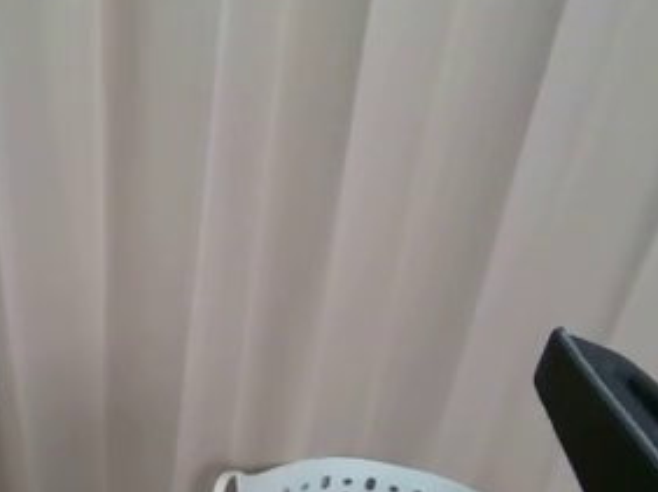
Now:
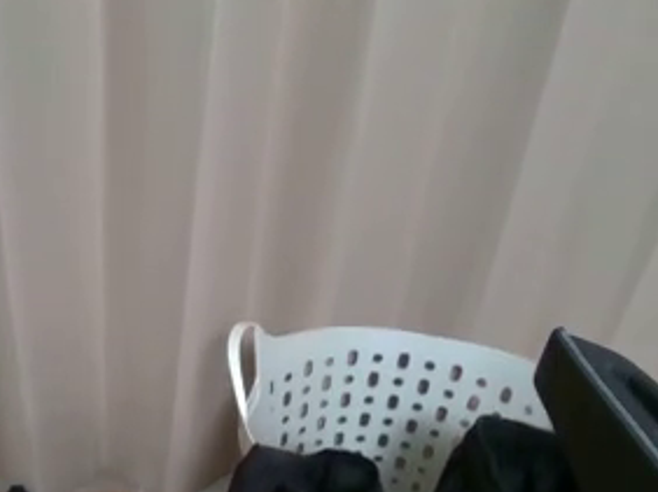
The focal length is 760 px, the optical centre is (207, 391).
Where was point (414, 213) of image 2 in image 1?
[375, 371]
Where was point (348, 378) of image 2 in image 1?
out of view
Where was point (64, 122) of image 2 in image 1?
[71, 302]
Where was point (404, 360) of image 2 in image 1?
[371, 483]
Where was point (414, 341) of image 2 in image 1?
[380, 469]
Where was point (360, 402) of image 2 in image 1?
out of view
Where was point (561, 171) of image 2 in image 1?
[501, 341]
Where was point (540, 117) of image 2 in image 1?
[480, 302]
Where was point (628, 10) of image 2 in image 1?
[552, 225]
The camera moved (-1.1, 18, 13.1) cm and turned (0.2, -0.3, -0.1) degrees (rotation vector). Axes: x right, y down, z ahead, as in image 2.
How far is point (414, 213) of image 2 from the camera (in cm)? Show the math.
Same point in image 1: (375, 371)
Lens distortion: small
Corrected for the turn = (375, 371) rotated by (-0.2, 0.3, 0.1) degrees = (379, 374)
Parallax in y = 374 - 213 = 161 px
Pixels from centre = 374 - 391 = -17 px
Depth = (focal length × move down - pixels from centre × move ahead) / parallax = (760 × 18 - (-17) × 13.1) / 161 = (13680 - (-222.7)) / 161 = 13902.7 / 161 = 86.4 cm
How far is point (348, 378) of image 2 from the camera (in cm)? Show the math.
Same point in image 1: out of view, so can't triangulate
Estimated depth ≈ 100.4 cm
